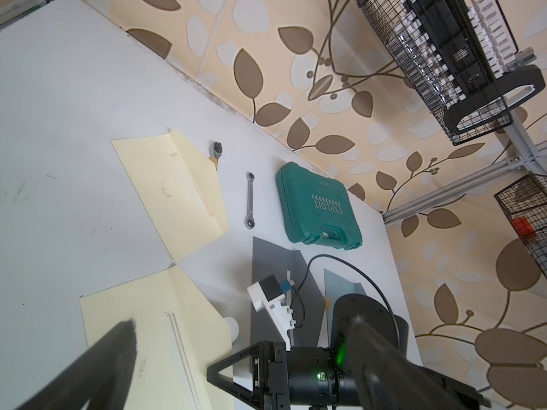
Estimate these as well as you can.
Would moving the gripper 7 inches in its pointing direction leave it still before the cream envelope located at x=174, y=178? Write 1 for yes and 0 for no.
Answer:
1
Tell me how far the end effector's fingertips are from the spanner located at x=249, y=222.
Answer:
15.4 inches
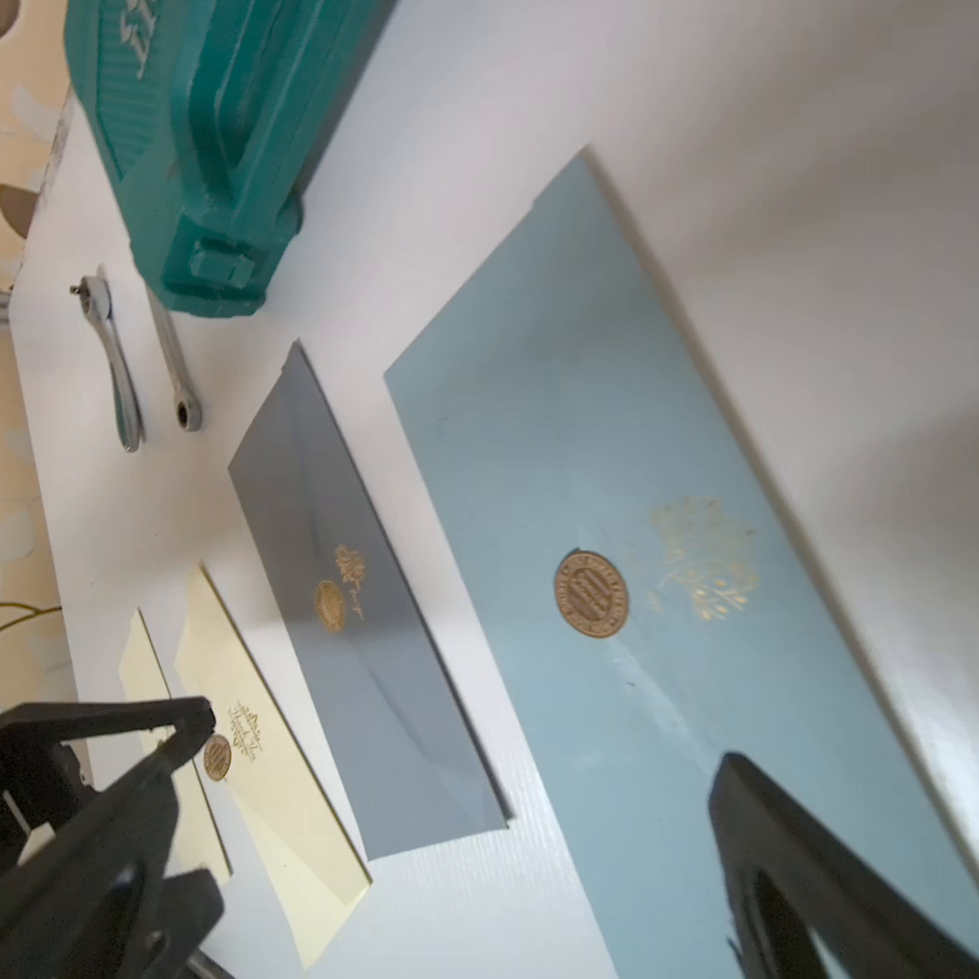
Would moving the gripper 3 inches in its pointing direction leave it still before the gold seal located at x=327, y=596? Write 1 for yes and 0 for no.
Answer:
1
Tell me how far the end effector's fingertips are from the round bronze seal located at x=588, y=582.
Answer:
3.8 inches
